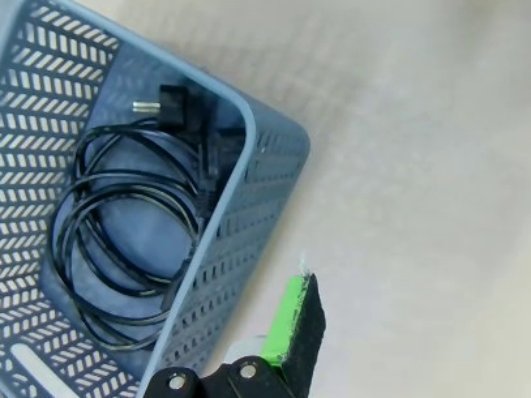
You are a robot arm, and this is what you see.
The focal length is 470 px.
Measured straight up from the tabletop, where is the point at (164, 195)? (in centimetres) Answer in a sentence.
Its height is 2.4 centimetres.
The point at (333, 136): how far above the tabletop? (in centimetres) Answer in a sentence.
It's 0.0 centimetres up.
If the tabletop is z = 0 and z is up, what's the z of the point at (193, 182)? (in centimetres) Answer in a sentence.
Its height is 1.7 centimetres.
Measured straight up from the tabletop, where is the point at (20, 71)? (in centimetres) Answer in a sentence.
Its height is 10.3 centimetres.
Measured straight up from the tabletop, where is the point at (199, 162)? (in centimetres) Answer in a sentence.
Its height is 1.8 centimetres.
